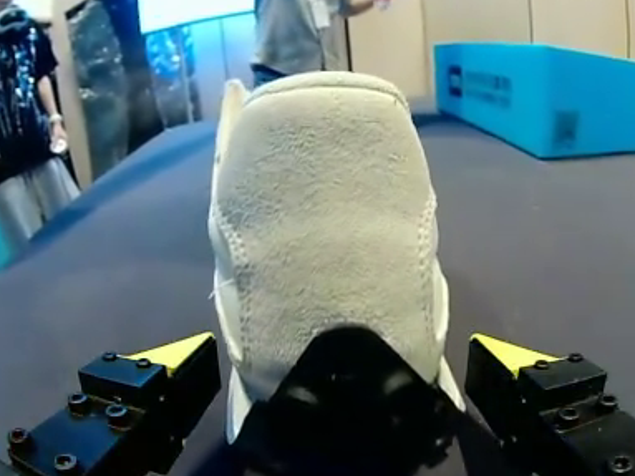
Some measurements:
Question: Compute the depth of the spot at x=221, y=43 in camera coordinates. (in m) No need to be exact. Just the number.
Answer: 1.76

Question: Can you tell how far the spot at x=435, y=443 is from the camera? (in m) No need to be exact. Just the number.
Answer: 0.11

Question: Depth reading at the spot at x=281, y=131? (in m) No need to be exact. Just the number.
Answer: 0.06

